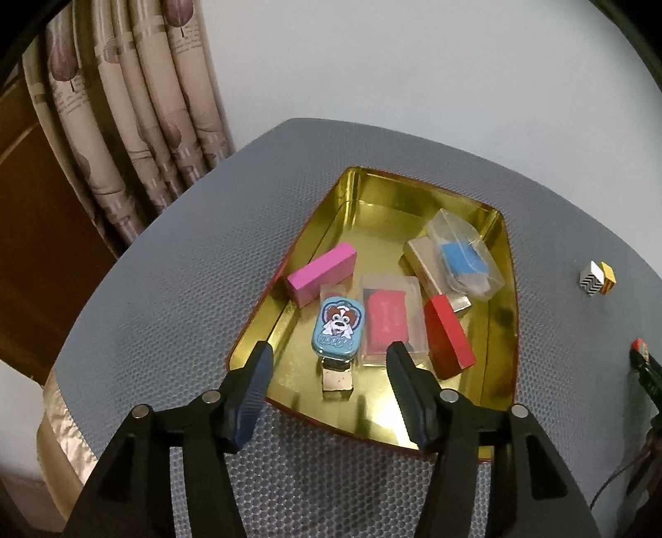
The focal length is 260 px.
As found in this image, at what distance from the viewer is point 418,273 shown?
8.73 inches

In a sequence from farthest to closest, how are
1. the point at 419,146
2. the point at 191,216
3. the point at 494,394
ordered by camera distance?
the point at 419,146
the point at 191,216
the point at 494,394

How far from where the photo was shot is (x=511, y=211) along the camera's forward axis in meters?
0.29

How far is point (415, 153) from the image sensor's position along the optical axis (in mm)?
373

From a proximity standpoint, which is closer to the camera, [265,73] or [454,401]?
[454,401]

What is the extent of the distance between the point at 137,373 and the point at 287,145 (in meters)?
0.41

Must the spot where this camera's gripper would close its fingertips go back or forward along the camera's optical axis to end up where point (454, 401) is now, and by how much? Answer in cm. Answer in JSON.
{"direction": "back", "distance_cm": 6.1}

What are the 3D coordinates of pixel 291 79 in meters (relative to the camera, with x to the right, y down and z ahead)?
(-0.083, -0.440, 0.419)

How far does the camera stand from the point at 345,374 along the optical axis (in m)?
0.16

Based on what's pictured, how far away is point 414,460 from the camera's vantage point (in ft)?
0.45

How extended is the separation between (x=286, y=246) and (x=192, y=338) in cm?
13.1

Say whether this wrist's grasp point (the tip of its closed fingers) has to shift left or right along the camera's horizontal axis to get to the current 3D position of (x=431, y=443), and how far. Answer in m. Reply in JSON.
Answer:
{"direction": "right", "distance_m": 0.031}

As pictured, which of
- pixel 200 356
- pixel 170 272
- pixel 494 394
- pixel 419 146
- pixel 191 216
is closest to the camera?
pixel 494 394

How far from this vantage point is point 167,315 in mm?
213

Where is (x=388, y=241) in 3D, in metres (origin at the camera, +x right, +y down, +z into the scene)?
(0.061, -0.041, 0.253)

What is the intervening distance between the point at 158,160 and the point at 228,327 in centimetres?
58.0

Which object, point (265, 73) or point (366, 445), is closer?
point (366, 445)

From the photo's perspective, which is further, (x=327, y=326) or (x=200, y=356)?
(x=200, y=356)

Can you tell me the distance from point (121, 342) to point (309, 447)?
0.21m

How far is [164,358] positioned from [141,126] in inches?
22.47

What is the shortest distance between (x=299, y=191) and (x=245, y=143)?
463 millimetres

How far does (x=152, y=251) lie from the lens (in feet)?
0.87

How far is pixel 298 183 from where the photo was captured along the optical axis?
1.060ft

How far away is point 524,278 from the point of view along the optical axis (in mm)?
226

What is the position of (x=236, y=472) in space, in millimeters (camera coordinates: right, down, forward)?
(-67, 137, 134)

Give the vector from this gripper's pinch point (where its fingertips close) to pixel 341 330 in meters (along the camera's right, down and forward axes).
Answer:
(0.007, -0.005, 0.022)

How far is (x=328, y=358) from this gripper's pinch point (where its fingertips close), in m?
0.03
